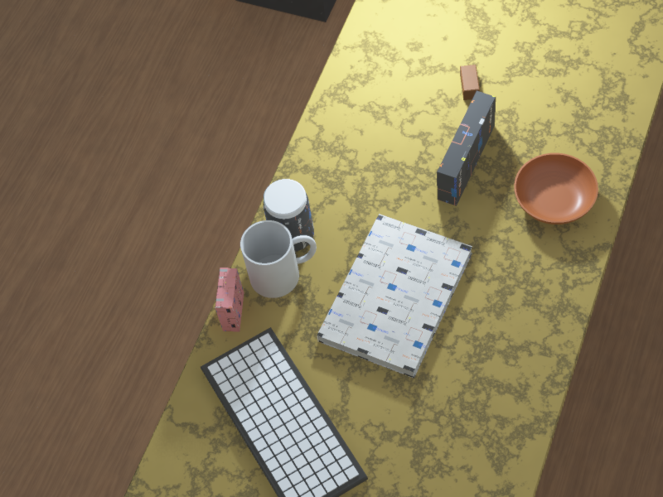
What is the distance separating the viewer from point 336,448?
2009 mm

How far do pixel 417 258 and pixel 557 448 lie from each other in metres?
0.837

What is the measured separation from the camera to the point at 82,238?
317.1cm

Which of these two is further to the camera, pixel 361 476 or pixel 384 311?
pixel 384 311

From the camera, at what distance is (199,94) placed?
11.028 feet

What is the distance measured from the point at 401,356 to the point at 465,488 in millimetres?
230

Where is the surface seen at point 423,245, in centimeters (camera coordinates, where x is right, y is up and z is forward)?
(15.2, 0.5, 216.9)

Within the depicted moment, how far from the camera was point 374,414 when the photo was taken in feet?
6.726

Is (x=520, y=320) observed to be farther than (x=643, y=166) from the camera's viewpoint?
No

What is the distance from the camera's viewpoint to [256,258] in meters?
2.191

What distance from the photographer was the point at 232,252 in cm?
311.6

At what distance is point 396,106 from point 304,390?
574 millimetres

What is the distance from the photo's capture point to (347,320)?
2111 millimetres

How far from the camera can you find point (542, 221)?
2163 millimetres

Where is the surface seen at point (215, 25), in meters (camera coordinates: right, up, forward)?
(-0.304, 0.588, 3.472)

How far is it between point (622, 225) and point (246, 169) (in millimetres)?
912

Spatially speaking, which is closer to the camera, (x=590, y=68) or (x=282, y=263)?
(x=282, y=263)
